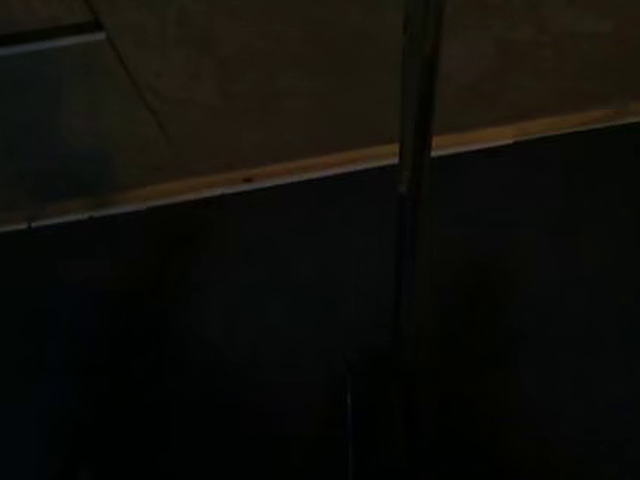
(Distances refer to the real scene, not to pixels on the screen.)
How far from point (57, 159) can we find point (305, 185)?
10.92 inches

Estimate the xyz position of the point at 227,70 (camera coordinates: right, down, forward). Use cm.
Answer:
(-7.1, -13.0, 48.0)

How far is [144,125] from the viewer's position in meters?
0.528

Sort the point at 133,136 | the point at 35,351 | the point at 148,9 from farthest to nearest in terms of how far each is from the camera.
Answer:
the point at 35,351, the point at 133,136, the point at 148,9

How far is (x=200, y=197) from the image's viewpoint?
2.374ft

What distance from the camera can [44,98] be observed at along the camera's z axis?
46.5 centimetres

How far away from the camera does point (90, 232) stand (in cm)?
70.5

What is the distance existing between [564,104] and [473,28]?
0.214m

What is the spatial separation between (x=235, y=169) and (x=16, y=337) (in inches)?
12.06

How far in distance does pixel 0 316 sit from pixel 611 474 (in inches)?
26.64

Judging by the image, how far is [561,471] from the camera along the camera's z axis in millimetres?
611

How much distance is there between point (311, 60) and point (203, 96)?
94 mm

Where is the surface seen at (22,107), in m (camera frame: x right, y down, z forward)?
(-0.224, -0.100, 0.472)

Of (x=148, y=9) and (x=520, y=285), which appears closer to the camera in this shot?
(x=148, y=9)

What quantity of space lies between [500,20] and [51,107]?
354 mm

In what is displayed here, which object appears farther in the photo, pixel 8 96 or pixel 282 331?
pixel 282 331

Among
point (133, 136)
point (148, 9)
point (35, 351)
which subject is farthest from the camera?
point (35, 351)

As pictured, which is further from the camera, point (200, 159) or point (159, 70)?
point (200, 159)

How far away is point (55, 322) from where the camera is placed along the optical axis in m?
0.677

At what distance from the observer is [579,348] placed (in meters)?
0.649

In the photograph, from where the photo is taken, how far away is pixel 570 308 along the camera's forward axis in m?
0.664

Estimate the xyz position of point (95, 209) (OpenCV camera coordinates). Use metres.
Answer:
(-0.253, -0.034, 0.698)

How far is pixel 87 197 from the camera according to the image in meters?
0.637
